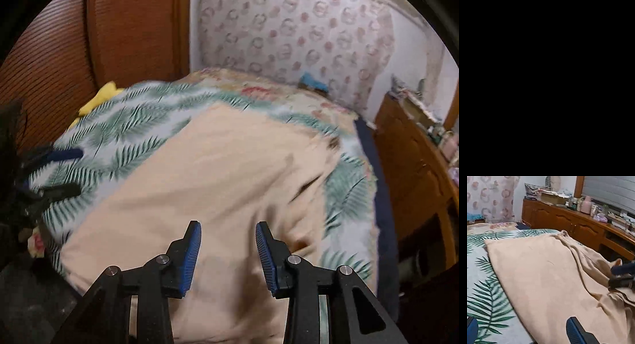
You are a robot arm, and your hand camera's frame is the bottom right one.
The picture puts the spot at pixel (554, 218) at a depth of 1.7m.
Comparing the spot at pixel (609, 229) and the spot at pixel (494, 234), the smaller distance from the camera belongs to the spot at pixel (494, 234).
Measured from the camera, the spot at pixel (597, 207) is 1.6m away.
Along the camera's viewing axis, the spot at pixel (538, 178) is 2.1m out.
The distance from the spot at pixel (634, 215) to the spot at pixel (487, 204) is 1.9m.
